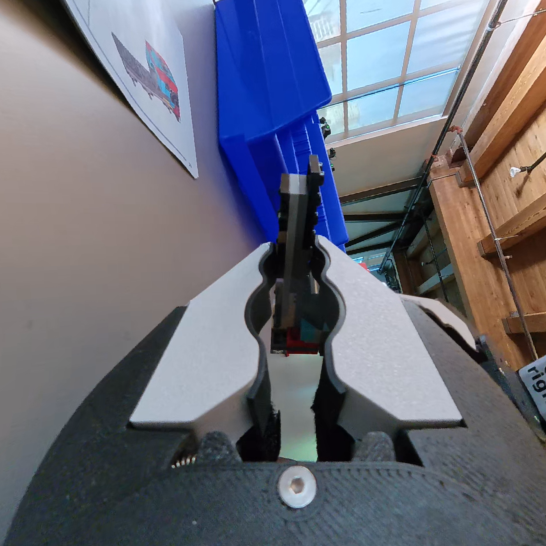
the spot at pixel (304, 33) observed depth (centimeters)	30.6
nearest to cam (the spot at pixel (136, 18)|the spot at pixel (490, 253))	spot at pixel (136, 18)
range the spot at pixel (304, 33) to the spot at pixel (283, 53) (centimeters)	3.0
the spot at pixel (216, 78) distance from viewpoint (centimeters)	33.4
nearer item, the spot at pixel (283, 53) vs the spot at pixel (82, 327)	spot at pixel (82, 327)
viewer distance to the spot at pixel (73, 395) (centimeters)	9.3
